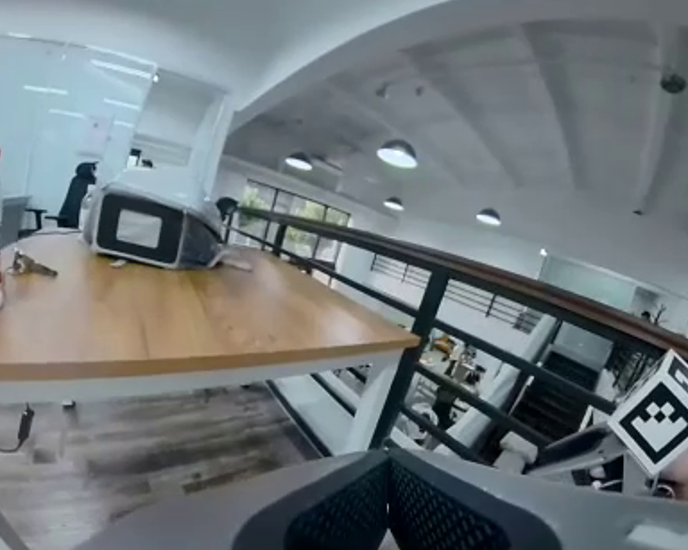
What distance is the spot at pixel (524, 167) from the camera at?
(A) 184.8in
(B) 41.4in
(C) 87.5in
A
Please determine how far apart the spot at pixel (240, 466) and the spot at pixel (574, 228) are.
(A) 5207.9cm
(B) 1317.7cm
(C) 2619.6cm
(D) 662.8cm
D
